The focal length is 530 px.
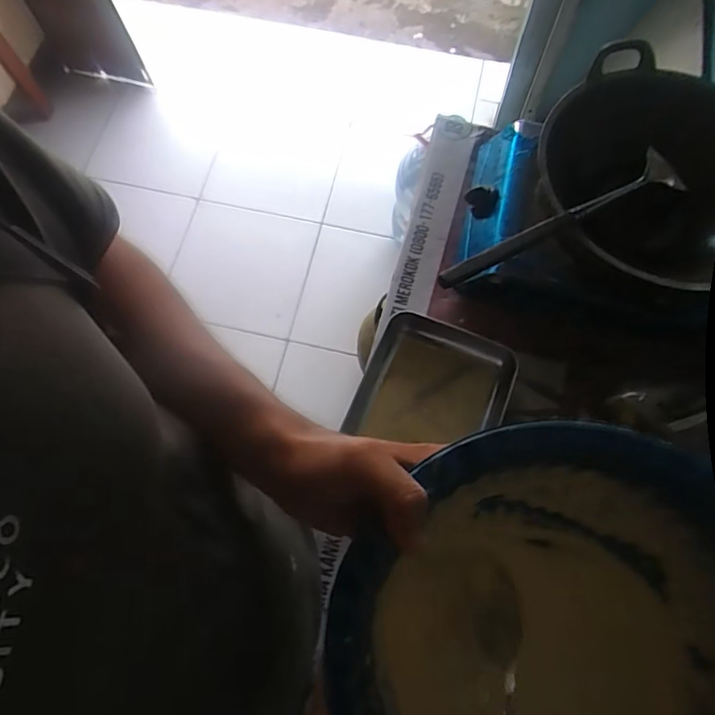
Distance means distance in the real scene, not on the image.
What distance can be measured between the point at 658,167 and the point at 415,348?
1.295 feet

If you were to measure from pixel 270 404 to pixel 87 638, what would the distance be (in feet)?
0.49

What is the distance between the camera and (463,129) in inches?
36.81

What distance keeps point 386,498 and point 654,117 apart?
73.7cm

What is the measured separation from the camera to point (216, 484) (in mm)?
320

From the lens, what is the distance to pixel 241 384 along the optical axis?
12.98 inches

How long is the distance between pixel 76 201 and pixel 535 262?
0.60m

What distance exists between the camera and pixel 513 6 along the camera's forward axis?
2.10 metres

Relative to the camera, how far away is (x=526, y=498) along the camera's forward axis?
12.94 inches

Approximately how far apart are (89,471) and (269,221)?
159.2cm

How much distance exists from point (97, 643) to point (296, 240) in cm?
156.9

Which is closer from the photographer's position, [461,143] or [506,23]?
[461,143]

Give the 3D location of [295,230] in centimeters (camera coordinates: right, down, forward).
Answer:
(-20.4, -41.5, 174.9)

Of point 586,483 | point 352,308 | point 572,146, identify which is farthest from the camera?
point 352,308

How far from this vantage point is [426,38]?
2.16m

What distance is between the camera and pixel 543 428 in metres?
0.26

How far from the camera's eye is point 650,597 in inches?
12.57

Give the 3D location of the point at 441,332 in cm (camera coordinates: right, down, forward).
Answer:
(12.3, -3.7, 78.3)

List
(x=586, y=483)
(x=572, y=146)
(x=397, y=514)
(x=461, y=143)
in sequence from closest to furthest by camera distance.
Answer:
1. (x=397, y=514)
2. (x=586, y=483)
3. (x=572, y=146)
4. (x=461, y=143)

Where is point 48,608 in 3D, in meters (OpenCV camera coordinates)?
(-0.153, 0.124, 0.265)

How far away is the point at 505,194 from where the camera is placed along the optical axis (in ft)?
2.66

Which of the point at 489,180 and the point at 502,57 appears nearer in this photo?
the point at 489,180

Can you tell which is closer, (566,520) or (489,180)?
(566,520)
